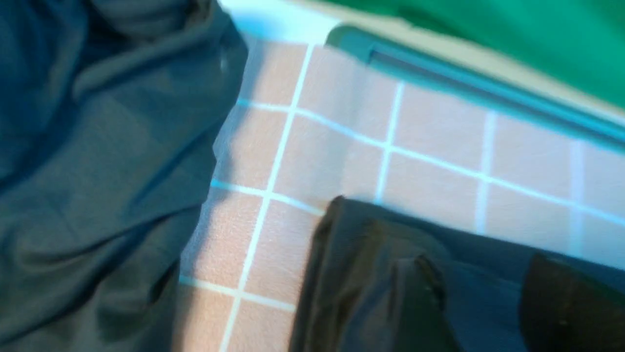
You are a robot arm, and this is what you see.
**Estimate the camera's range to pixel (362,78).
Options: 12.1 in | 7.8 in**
7.8 in

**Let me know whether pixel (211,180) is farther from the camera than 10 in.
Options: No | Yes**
No

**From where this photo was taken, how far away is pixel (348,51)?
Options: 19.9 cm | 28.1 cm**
19.9 cm

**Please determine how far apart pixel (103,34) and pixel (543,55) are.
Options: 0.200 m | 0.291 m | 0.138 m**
0.200 m

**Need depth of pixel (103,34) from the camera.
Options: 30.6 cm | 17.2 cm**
17.2 cm

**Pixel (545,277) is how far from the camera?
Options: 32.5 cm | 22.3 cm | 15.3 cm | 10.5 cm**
10.5 cm

